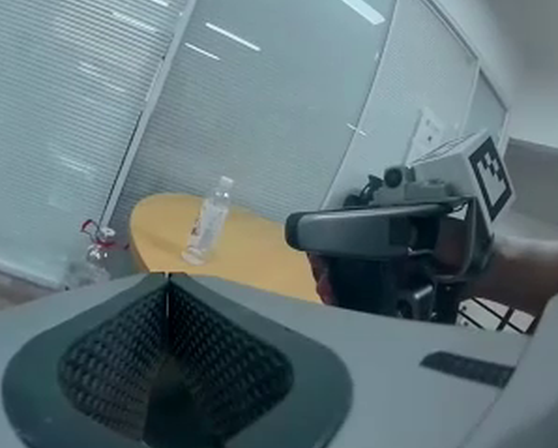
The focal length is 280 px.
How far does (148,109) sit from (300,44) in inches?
31.22

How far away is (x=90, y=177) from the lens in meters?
1.042

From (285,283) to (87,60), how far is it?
1.113 meters

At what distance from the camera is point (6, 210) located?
90.8 cm

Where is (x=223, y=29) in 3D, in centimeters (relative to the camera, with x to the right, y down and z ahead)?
(-18.4, -82.3, 101.5)

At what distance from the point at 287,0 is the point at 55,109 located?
118.8 centimetres

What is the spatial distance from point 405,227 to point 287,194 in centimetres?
132.8

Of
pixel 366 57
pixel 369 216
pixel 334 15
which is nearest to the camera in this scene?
pixel 369 216

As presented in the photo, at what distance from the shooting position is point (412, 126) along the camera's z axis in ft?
5.858

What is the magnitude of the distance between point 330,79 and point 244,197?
740 mm

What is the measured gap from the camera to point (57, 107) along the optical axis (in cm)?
83.4

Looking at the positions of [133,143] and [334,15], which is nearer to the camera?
[133,143]

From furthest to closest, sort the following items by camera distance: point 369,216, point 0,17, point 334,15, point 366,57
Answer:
point 366,57, point 334,15, point 0,17, point 369,216

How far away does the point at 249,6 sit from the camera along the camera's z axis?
102.3cm

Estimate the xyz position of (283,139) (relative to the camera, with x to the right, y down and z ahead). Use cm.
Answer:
(3.6, -40.2, 138.4)

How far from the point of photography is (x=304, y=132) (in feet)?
4.663

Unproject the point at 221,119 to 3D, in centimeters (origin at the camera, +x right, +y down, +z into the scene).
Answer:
(-23.6, -46.1, 119.5)

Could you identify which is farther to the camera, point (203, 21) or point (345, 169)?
point (345, 169)

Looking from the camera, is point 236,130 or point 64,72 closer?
point 64,72

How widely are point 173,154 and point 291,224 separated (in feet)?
3.631

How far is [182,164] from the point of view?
3.954 ft

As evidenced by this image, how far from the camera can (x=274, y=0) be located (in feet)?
3.485

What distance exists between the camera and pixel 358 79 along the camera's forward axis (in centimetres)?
145.1
